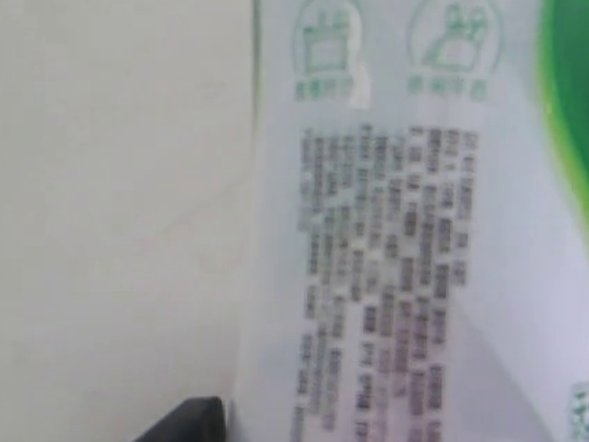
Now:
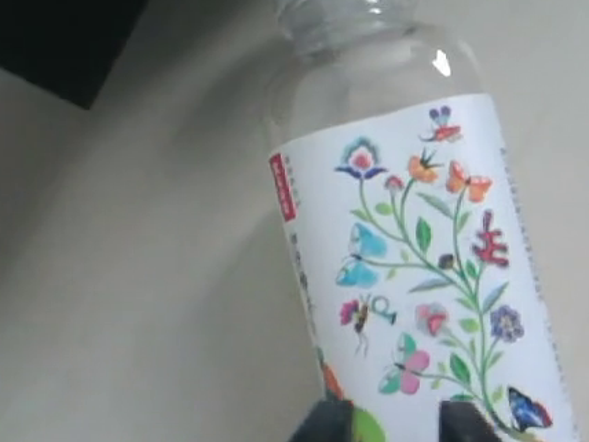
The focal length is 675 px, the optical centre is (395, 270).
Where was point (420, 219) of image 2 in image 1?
out of view
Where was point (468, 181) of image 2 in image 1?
out of view
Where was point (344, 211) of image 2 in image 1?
out of view
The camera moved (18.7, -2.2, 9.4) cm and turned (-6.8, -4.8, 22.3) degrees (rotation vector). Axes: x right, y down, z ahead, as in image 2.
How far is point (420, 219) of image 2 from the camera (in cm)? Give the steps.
Same point in image 1: out of view, so can't triangulate
Estimated depth ≈ 15.9 cm
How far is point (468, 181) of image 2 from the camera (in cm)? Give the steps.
Same point in image 1: out of view, so can't triangulate
Estimated depth ≈ 16.0 cm
